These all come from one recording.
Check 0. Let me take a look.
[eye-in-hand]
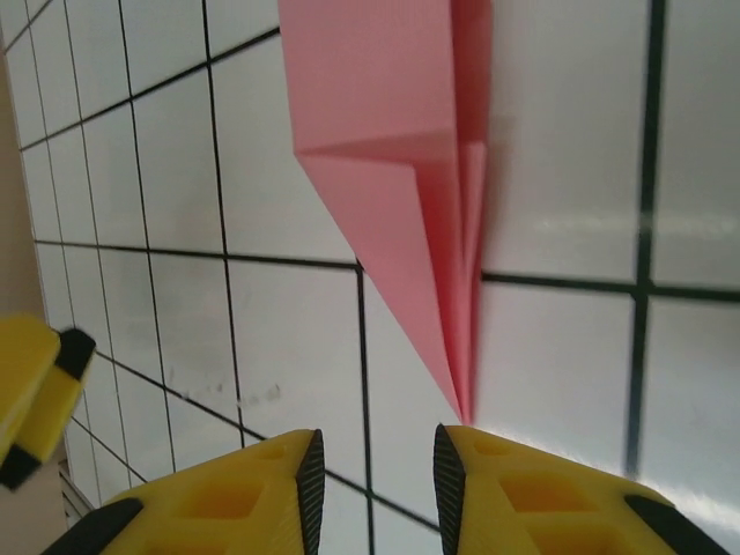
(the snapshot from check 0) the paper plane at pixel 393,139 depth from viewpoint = 6.3 inches
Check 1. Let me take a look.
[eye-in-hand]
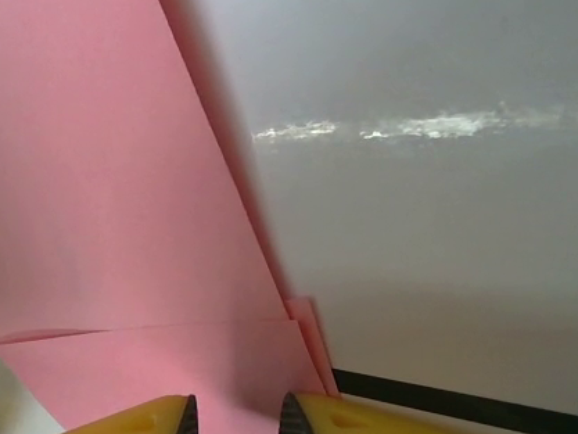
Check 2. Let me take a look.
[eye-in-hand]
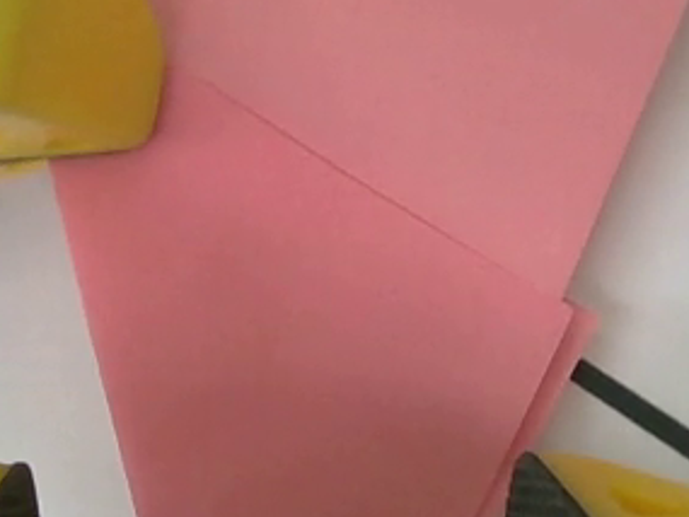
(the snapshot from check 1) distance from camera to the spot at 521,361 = 2.8 inches
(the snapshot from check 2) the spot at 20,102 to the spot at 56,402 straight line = 3.2 inches
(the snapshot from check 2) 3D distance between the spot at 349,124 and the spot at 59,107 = 2.1 inches
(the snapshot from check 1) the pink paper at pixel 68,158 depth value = 4.2 inches
